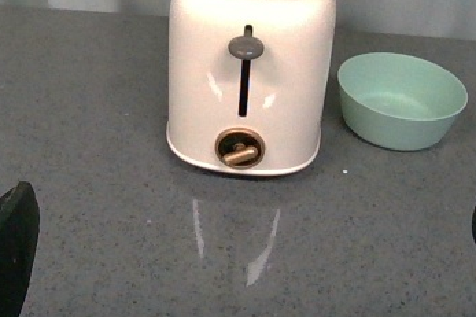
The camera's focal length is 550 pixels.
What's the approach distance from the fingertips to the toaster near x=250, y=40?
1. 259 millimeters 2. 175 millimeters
1
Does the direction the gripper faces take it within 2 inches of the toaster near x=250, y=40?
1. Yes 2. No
2
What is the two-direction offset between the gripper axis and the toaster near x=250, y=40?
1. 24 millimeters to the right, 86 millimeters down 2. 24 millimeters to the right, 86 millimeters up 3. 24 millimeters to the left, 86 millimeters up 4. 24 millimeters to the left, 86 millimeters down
1
